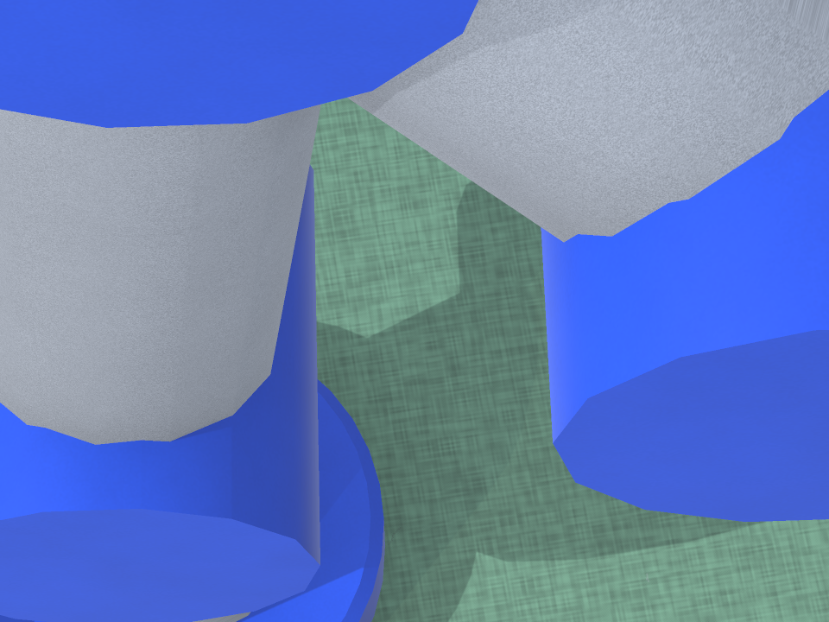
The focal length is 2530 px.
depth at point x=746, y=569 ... 803 millimetres
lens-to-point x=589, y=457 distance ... 453 millimetres
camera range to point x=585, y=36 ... 394 millimetres
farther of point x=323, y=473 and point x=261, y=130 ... point x=323, y=473
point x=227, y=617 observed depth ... 753 millimetres
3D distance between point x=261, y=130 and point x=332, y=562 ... 324 millimetres
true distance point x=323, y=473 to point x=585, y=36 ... 399 millimetres
